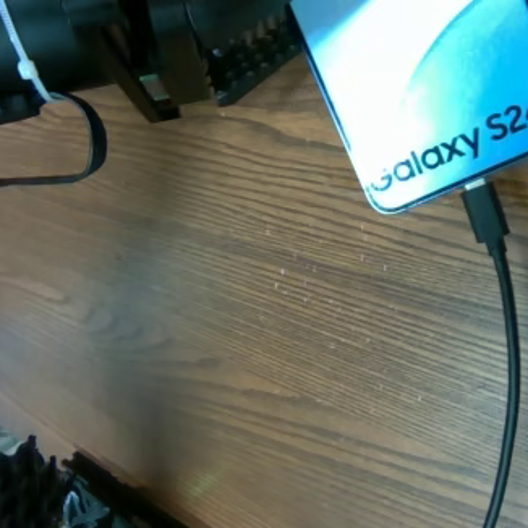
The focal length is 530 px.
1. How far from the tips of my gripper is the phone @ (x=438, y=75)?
14.6 cm.
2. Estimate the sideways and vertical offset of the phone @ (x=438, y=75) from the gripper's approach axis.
3.8 cm to the right / 6.3 cm up.
